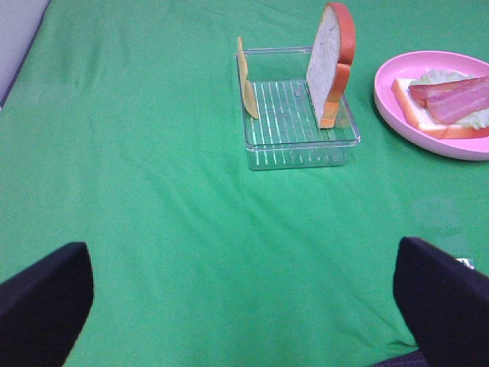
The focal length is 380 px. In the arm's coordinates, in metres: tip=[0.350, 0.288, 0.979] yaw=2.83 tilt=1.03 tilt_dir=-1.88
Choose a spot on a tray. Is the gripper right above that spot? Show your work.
Tray: at (267, 144)
Going straight down, the gripper lands: below the image
Gap right in the image ≈ 0.035 m
Gap up in the image ≈ 0.243 m
Image right, in the arm's axes = (cos(yaw), sin(yaw)) = (cos(2.83), sin(2.83)) = (-0.952, 0.307)
Image up, in the arm's axes = (-sin(yaw), cos(yaw)) = (-0.307, -0.952)
Move = gap right · image right + gap up · image up = 0.035 · (-0.952, 0.307) + 0.243 · (-0.307, -0.952) = (-0.108, -0.221) m
Target = tip + move = (0.350, 0.288) + (-0.108, -0.221) = (0.242, 0.067) m
Distance to move = √((-0.108)² + (-0.221)²) = 0.246 m
Lined up (within 0.02 m)? 0.246 ≥ 0.02, so no
